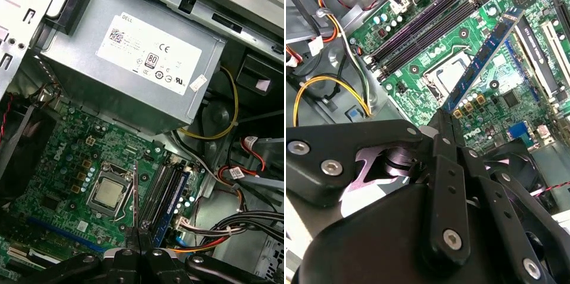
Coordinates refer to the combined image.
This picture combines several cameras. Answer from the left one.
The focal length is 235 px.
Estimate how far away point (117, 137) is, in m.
0.329
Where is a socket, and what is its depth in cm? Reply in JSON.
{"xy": [107, 196], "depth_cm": 31.9}
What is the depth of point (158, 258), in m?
0.106
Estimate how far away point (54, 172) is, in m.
0.318
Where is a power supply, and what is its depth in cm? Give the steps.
Pixel: (129, 65)
Edge pixels: (73, 34), (204, 91)
Apparent size = √((204 − 73)² + (91 − 34)²) = 143 px
Real size ≈ 11.6 cm
Distance from the camera = focal length × real size ÷ apparent size = 235 × 11.6 ÷ 143 = 19.1 cm
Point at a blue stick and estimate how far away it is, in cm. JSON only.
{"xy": [175, 202], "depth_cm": 30.6}
